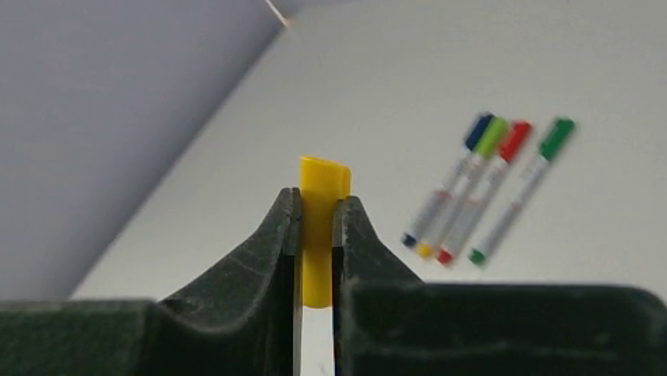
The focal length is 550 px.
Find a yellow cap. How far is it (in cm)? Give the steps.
Location: (324, 178)
Endpoints: (325, 160), (325, 306)
Apparent size = 306 - 160 = 146 px
Physical size ≈ 4.0 cm
Distance from the camera = focal length · physical size / apparent size = 550 · 4.0 / 146 = 15.1 cm
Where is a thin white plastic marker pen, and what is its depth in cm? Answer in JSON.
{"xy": [551, 143], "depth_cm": 43.5}
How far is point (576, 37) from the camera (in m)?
0.51
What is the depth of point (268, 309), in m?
0.08
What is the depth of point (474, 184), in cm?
45.5
